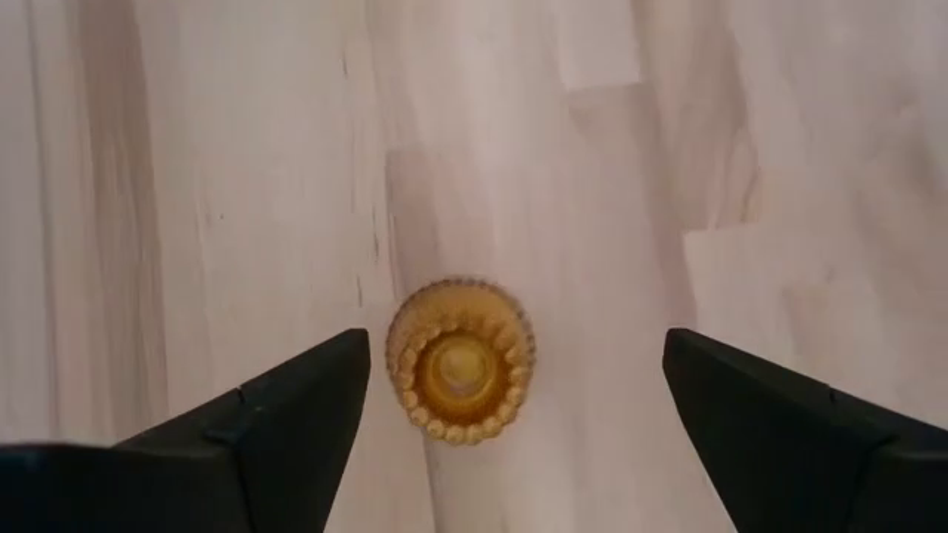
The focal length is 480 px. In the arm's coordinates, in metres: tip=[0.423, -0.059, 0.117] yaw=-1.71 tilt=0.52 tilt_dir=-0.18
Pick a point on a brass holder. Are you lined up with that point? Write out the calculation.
Brass holder: at (459, 347)
Going straight down, the gripper lands at: (510, 354)
Offset right in the picture ≈ -0.014 m
Offset up in the picture ≈ 0.002 m
Picture right, in the arm's axes = (cos(yaw), sin(yaw)) = (cos(-1.71), sin(-1.71)) = (-0.139, -0.990)
Picture up, in the arm's axes = (-sin(yaw), cos(yaw)) = (0.990, -0.139)
Move = offset right · picture right + offset up · picture up = -0.014 · (-0.139, -0.990) + 0.002 · (0.990, -0.139) = (0.004, 0.014) m
Target = tip + move = (0.423, -0.059) + (0.004, 0.014) = (0.427, -0.045) m
Distance to move = √(0.004² + 0.014²) = 0.015 m
Lined up (within 0.02 m)? 0.015 < 0.02, so yes
